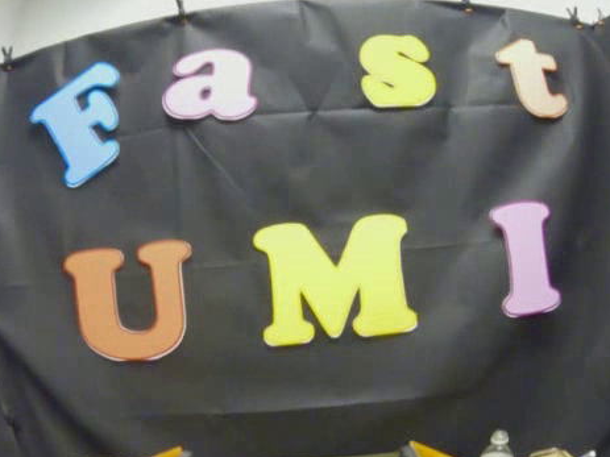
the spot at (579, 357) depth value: 91 cm
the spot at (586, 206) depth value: 100 cm
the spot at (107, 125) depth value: 103 cm
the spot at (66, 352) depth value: 89 cm
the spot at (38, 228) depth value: 97 cm
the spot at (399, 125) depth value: 105 cm
